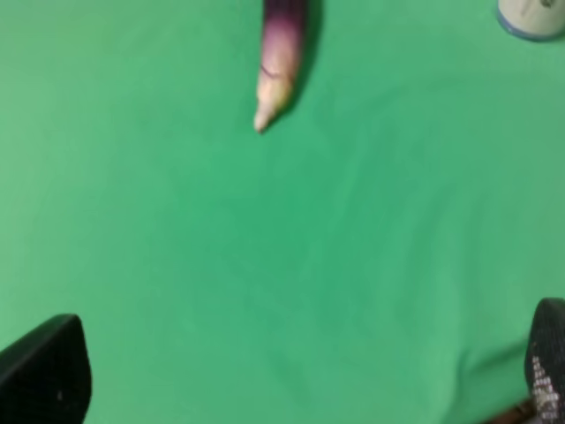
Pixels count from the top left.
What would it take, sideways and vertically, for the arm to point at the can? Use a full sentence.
For a straight-on approach to the can, shift the end effector 20.9 centimeters to the right and 4.8 centimeters up.

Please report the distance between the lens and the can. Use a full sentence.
Looking through the camera, the can is about 46.3 centimeters away.

